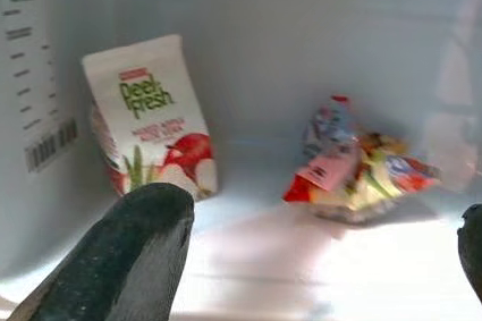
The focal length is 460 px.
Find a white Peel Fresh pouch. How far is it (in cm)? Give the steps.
Location: (149, 117)
Edge pixels: (97, 138), (201, 113)
Size in pixels = √((201 − 97)² + (138 − 113)²) = 107 px
Actual size ≈ 7.2 cm
Distance = focal length × actual size ÷ size in pixels = 460 × 7.2 ÷ 107 = 31.0 cm
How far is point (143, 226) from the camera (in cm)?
7.6
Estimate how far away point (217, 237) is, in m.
0.312
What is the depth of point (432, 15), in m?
0.360
